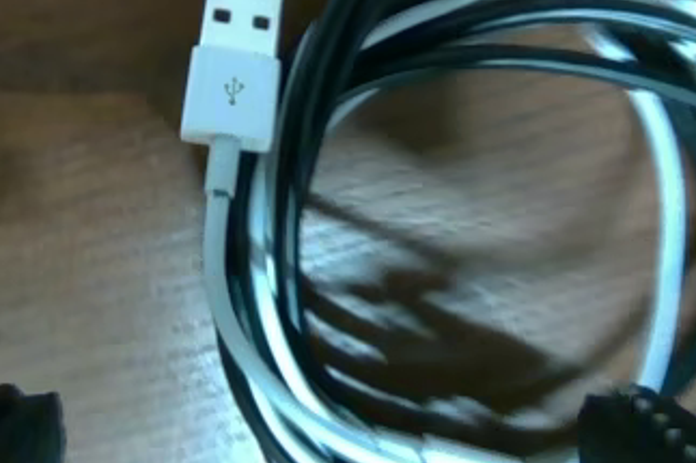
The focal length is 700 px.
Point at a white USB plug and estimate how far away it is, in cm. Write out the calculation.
Pixel: (235, 65)
Endpoints: (193, 59), (278, 72)
Apparent size = √((278 - 193)² + (72 - 59)²) = 86 px
Actual size ≈ 1.3 cm
Distance = focal length · actual size / apparent size = 700 · 1.3 / 86 = 10.6 cm
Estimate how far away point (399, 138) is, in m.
0.131
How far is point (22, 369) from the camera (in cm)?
13.2
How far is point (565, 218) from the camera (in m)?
0.140
